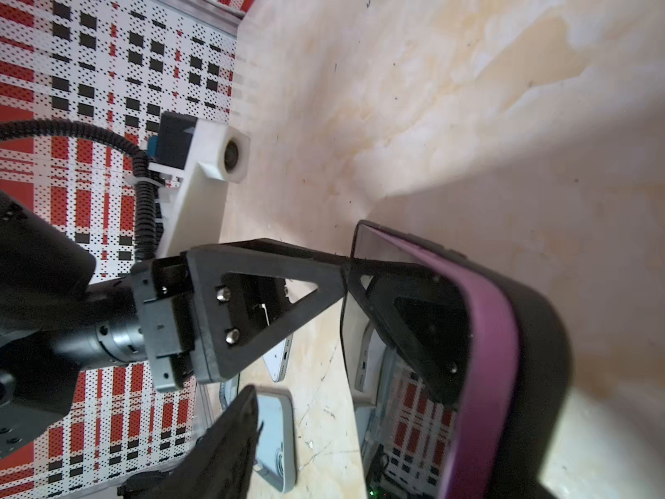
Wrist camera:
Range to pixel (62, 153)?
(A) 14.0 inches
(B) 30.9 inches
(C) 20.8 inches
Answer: (C)
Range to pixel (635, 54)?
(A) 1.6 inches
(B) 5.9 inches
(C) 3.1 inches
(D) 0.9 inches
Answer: (C)
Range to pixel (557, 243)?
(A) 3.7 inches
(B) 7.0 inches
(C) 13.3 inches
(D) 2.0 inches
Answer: (A)
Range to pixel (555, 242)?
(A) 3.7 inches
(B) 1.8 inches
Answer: (A)
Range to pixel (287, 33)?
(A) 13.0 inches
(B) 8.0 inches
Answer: (A)
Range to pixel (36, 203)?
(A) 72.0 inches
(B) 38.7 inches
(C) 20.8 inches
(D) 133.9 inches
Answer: (C)
